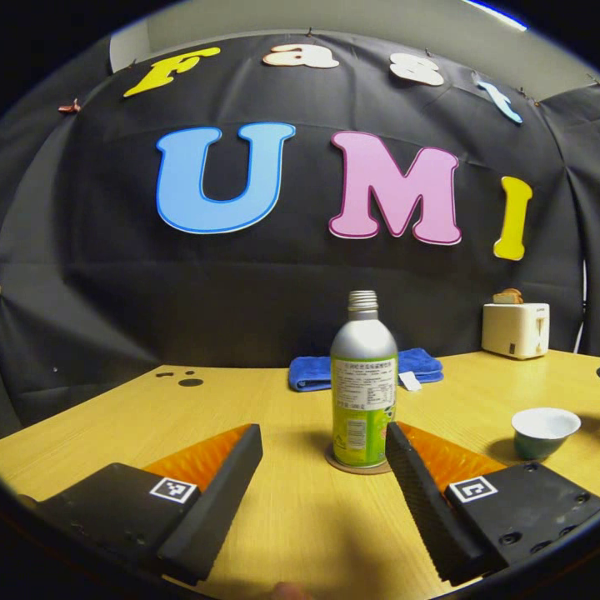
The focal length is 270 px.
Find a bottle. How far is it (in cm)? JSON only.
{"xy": [362, 347], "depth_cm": 22.9}
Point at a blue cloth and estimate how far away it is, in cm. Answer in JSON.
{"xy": [311, 367], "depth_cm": 57.6}
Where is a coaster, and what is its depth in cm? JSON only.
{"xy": [377, 469], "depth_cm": 22.1}
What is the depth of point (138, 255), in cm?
52.6
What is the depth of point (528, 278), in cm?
68.7
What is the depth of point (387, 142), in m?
0.596
